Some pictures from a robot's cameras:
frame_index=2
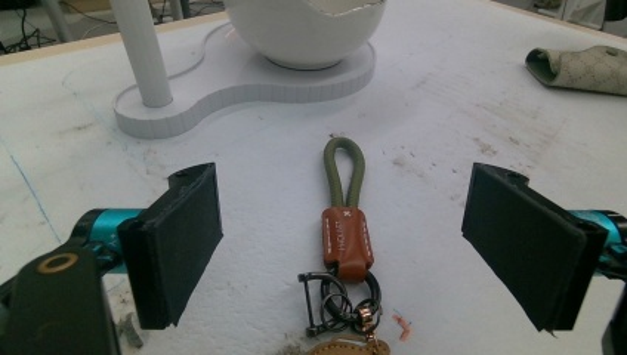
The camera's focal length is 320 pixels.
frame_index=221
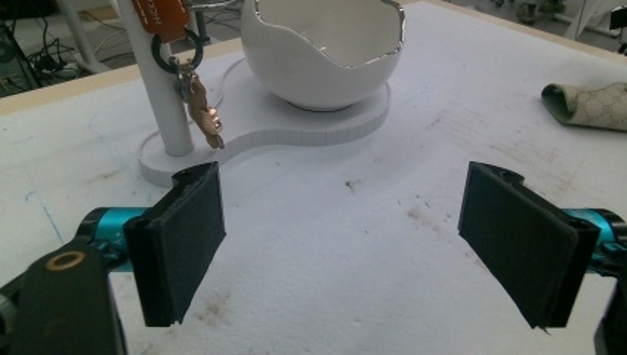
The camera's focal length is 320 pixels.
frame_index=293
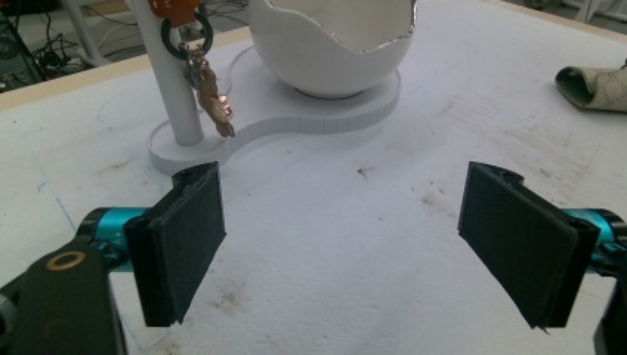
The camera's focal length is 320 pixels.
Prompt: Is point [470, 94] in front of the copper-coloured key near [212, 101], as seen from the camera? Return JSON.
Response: {"value": false}

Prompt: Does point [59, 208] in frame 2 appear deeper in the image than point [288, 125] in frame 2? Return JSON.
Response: {"value": false}

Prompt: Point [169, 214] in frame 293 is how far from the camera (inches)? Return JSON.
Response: {"value_in": 2.8}

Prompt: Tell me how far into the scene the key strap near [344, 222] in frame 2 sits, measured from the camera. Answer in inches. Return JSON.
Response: {"value_in": 6.6}

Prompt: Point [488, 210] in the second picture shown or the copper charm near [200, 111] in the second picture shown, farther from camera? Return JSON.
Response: {"value": "copper charm near [200, 111] in the second picture shown"}

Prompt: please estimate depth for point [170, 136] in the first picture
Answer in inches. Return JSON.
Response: {"value_in": 8.8}

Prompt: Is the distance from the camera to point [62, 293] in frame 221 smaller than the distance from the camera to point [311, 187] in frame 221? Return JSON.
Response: {"value": true}

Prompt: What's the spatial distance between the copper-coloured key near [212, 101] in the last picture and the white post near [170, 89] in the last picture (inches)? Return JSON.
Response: {"value_in": 1.0}

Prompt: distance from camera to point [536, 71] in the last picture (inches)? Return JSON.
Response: {"value_in": 14.9}

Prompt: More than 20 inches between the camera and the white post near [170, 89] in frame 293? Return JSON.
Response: {"value": false}

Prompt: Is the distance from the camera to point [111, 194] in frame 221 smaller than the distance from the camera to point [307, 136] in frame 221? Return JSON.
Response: {"value": true}

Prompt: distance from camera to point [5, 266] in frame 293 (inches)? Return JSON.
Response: {"value_in": 6.8}

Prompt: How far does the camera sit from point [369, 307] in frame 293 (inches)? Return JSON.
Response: {"value_in": 6.6}

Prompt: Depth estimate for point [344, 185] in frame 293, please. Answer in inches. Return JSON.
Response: {"value_in": 9.0}

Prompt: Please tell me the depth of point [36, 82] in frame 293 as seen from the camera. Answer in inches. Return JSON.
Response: {"value_in": 49.1}

